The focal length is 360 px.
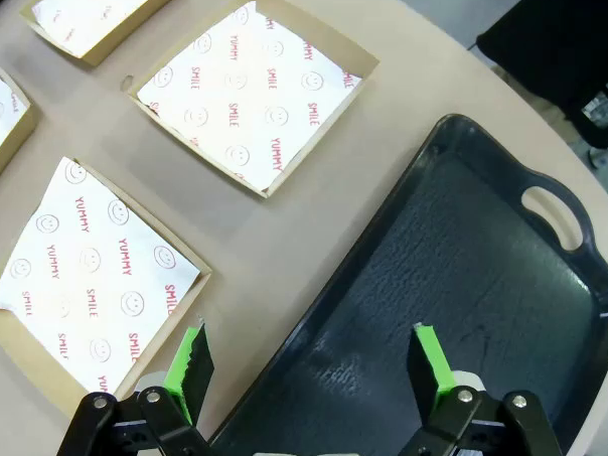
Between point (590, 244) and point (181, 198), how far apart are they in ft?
1.18

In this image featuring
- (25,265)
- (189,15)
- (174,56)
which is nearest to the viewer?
(25,265)

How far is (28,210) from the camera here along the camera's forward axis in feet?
0.76

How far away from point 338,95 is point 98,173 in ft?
0.64

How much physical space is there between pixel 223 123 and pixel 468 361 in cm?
26.6

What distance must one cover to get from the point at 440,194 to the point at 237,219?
0.16 metres

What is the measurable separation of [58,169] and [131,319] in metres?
0.12

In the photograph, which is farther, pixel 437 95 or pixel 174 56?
pixel 437 95

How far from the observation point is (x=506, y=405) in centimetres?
8.1

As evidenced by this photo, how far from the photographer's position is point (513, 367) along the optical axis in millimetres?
259

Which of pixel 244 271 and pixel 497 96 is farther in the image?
pixel 497 96

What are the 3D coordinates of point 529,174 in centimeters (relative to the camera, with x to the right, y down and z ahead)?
(19.2, -4.6, 26.6)

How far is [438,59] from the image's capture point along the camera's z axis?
0.31 meters

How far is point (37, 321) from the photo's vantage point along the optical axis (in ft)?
0.72

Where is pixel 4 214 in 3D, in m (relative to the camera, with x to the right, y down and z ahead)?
(-0.247, -0.012, 0.228)

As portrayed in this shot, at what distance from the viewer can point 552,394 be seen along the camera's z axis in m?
0.26

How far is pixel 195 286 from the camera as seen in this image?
0.24 m

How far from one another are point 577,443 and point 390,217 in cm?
33.0

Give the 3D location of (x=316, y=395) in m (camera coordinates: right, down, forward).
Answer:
(0.009, 0.115, 0.233)

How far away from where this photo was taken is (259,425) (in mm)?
224

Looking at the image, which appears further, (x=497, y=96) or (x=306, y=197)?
(x=497, y=96)

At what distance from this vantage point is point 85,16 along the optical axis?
268 millimetres

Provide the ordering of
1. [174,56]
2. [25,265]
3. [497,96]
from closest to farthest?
[25,265], [174,56], [497,96]
